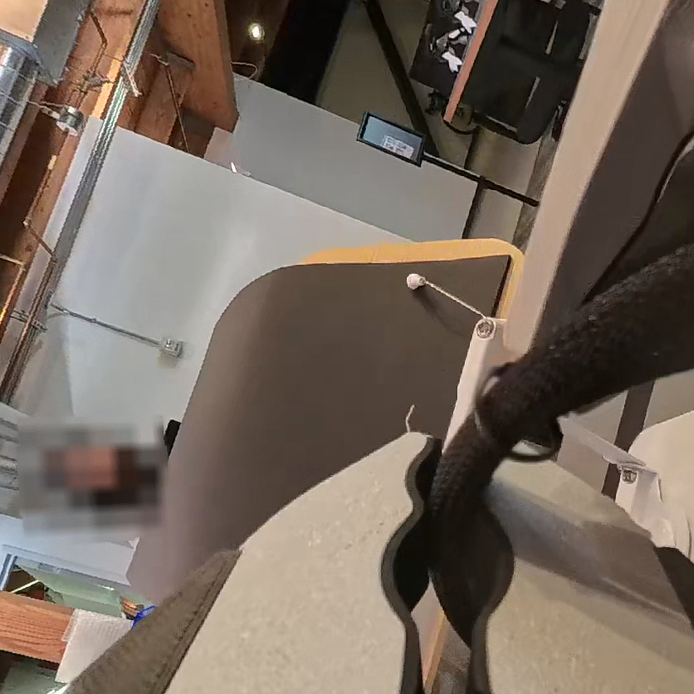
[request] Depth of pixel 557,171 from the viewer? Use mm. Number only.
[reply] 95
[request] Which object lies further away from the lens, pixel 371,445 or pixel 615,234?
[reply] pixel 371,445
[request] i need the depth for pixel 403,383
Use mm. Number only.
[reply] 441
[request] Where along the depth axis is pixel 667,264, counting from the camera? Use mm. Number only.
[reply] 72
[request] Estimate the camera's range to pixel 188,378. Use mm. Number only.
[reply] 4853
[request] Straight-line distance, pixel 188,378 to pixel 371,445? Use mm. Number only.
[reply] 4544
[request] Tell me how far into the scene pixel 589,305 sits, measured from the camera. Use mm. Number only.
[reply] 78
